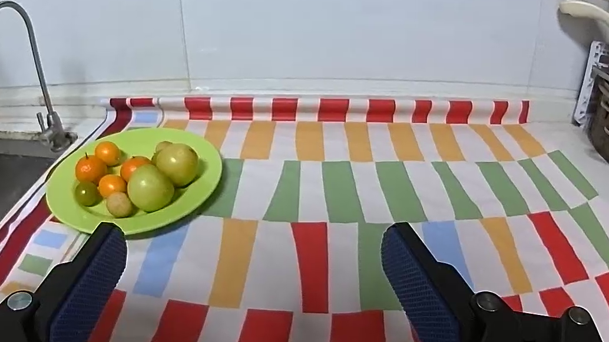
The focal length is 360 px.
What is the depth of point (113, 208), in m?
0.355
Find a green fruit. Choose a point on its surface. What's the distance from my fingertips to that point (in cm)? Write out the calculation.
Where the fingertips would meet: pixel (256, 223), depth ≈ 12.9 cm
Green fruit: pixel (148, 186), depth ≈ 35.7 cm
Ahead = object depth − fingertip depth = 35.7 − 12.9 = 22.8 cm
Right of the fingertips ≈ -10.9 cm
Down from the fingertips ≈ 2.8 cm
Total distance = √(ahead² + right² + down²) = √(22.8² + (-10.9)² + 2.8²) = 25.4 cm
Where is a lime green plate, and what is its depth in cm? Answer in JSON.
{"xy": [138, 141], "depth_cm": 49.9}
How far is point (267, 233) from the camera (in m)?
0.347
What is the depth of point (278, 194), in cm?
40.3
